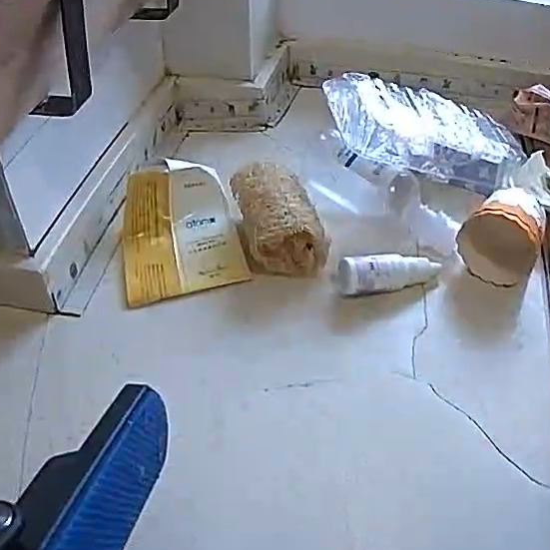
Query: Switching this landscape shot to portrait by rotating it 90 degrees to the right, is the small white spray bottle at [383, 271] above or below the paper cup?
Result: above
Query: From the camera's view, is the claim 'the yellow packet at [184, 231] is not right of the paper cup' mistaken?
Result: no
Query: With the origin at the loofah and x increasing to the right in the image, is the yellow packet at [184, 231]'s x coordinate positive or negative?
Result: negative
Query: Does a leftward nudge carry the small white spray bottle at [383, 271] toward the centre or away from the centre of the image?
Result: toward the centre
